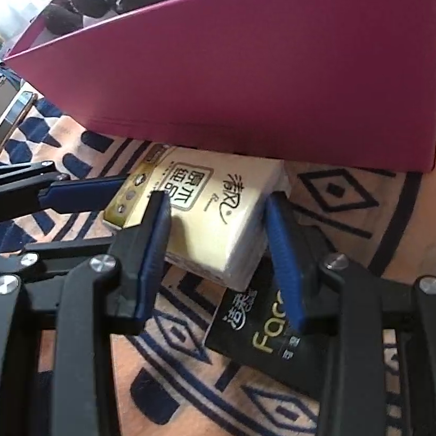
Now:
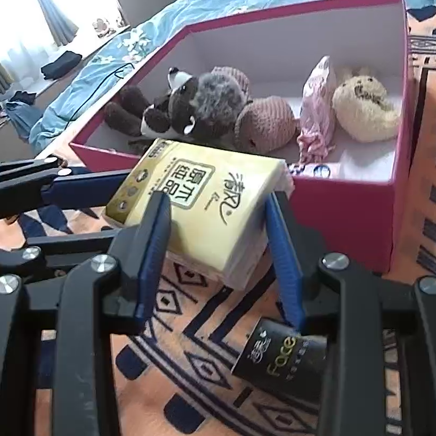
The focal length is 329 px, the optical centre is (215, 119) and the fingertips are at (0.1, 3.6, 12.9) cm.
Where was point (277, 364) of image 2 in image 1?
[268, 333]
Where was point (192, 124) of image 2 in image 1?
out of view
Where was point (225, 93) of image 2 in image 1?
out of view
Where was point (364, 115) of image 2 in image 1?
out of view
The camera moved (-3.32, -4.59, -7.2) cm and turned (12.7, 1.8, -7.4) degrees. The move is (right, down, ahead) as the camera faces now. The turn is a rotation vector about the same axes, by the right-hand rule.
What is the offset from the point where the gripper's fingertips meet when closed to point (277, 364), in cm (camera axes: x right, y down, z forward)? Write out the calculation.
In image 1: (268, 333)
Lens distortion: too large to triangulate
Estimated depth ≈ 15.7 cm
Right of the camera ≈ 3.8 cm
Down from the camera ≈ 15.1 cm
Offset = (right, down, depth) − fingertips = (3.8, 15.1, 15.7) − (0.1, 3.6, 12.9) = (3.7, 11.5, 2.8) cm
Between the fingers? no
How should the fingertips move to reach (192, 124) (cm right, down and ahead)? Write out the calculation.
In image 1: out of view, so can't triangulate
Estimated depth ≈ 26.8 cm
Right of the camera = (x − centre x) × depth / focal length = (192 − 215) × 26.8 / 329 = -1.9 cm
Down from the camera = (y − centre y) × depth / focal length = (124 − 119) × 26.8 / 329 = 0.4 cm
Offset = (right, down, depth) − fingertips = (-1.9, 0.4, 26.8) − (0.1, 3.6, 12.9) = (-2.0, -3.2, 13.9) cm
Between the fingers? no
